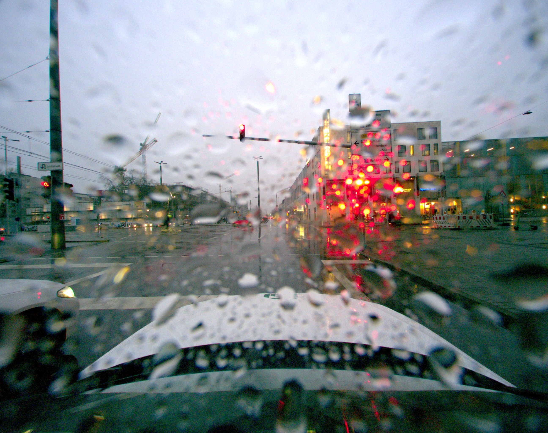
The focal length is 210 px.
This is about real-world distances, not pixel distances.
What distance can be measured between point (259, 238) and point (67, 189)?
1042cm

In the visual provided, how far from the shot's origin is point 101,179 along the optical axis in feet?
37.3

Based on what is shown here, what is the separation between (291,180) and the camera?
185 ft

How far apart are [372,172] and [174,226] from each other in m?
41.4

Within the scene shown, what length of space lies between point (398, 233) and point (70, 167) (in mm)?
19477

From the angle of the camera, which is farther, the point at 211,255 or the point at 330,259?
the point at 211,255

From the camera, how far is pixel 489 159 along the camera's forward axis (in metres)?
47.2

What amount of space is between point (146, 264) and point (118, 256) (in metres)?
2.20

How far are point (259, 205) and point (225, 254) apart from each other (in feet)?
125

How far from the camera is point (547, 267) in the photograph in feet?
15.6

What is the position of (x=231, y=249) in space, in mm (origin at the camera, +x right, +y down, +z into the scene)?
(-2061, 1522, 9193)

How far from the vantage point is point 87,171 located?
1081cm

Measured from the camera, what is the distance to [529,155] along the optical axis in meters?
46.8

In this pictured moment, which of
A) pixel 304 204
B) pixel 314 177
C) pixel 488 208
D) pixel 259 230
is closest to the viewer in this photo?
pixel 488 208

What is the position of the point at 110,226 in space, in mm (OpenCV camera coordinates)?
(-52797, 3489, 64508)

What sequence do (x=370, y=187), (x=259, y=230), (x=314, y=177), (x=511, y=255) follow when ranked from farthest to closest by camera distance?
(x=314, y=177) > (x=370, y=187) > (x=259, y=230) > (x=511, y=255)

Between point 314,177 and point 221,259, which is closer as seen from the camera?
point 221,259

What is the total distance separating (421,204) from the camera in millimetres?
44333

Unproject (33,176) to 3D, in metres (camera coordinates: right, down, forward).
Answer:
(-11.66, -1.85, 9.78)

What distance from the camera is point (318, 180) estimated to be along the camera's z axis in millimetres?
48295

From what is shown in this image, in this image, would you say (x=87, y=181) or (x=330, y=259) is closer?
(x=330, y=259)

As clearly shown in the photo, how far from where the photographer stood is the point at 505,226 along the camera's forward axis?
13.9 metres

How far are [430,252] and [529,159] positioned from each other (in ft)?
218
